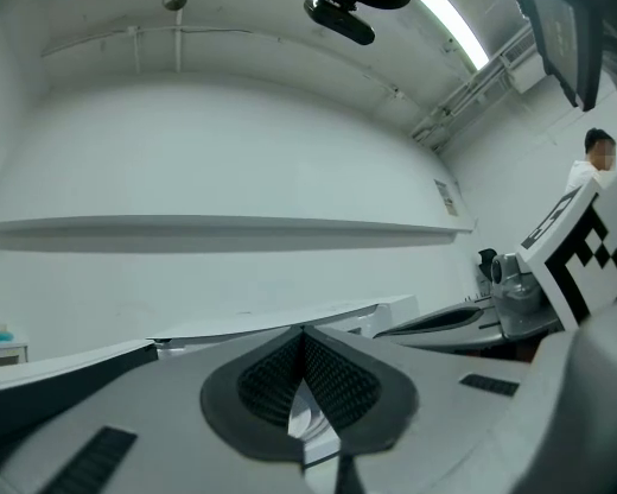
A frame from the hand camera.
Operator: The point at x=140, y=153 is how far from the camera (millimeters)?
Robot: 705
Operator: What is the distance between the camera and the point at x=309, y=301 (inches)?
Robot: 40.3
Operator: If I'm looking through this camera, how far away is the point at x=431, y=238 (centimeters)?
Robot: 179.9
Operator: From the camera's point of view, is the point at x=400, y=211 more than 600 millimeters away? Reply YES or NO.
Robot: YES
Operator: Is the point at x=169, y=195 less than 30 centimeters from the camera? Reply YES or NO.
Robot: NO
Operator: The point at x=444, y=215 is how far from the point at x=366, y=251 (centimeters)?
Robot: 137.2
